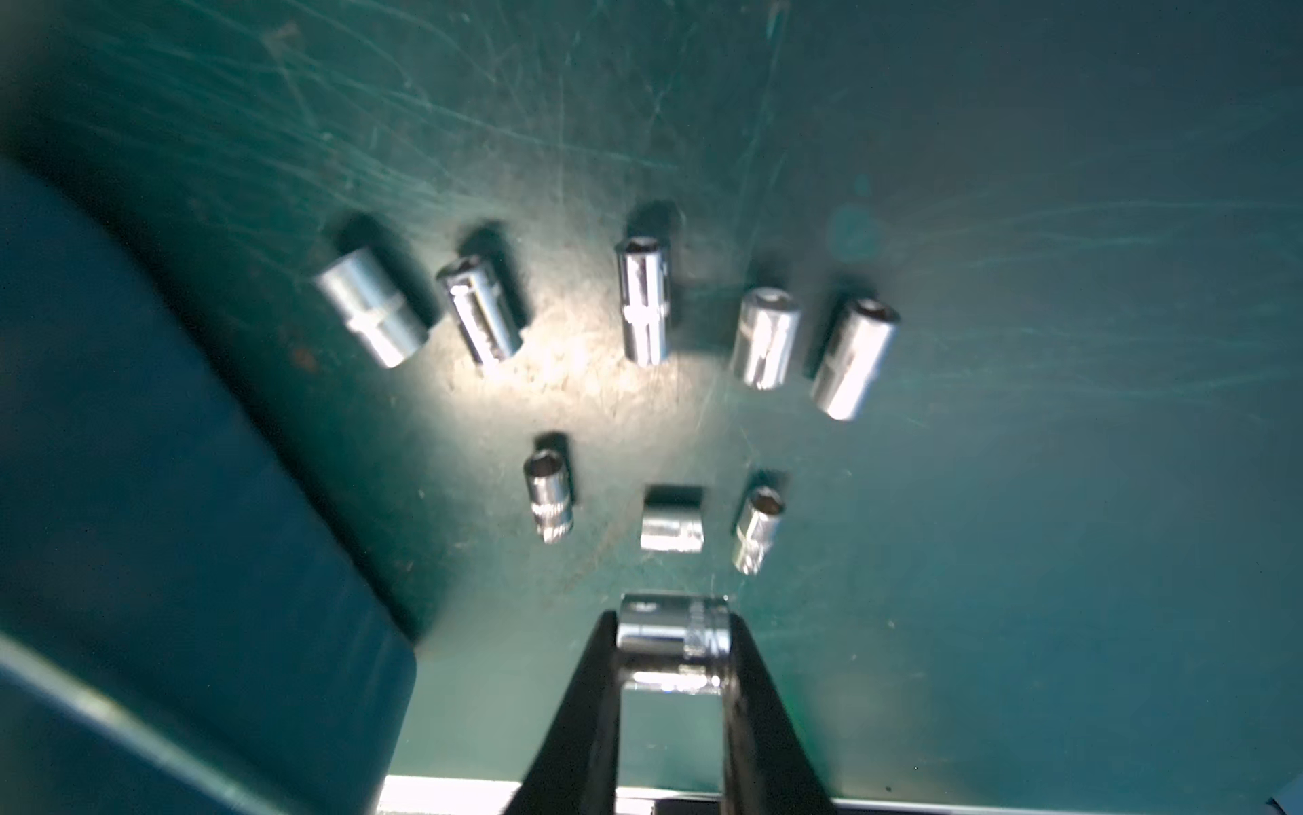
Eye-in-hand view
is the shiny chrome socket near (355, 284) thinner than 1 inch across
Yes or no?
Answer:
Yes.
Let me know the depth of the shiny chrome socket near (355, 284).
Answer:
3.8 inches or so.
